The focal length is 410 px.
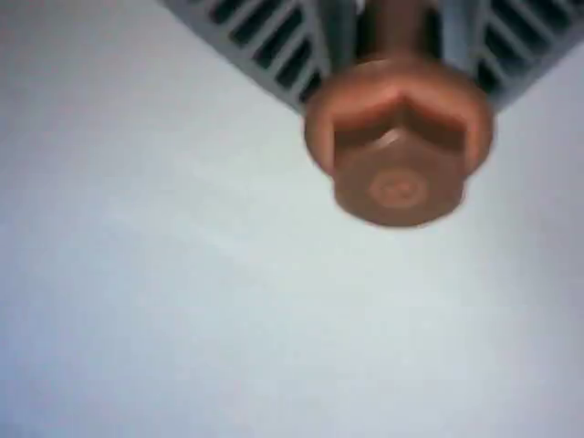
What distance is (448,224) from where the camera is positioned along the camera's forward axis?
0.219 m

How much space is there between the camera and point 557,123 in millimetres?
191

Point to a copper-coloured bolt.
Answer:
[397, 151]
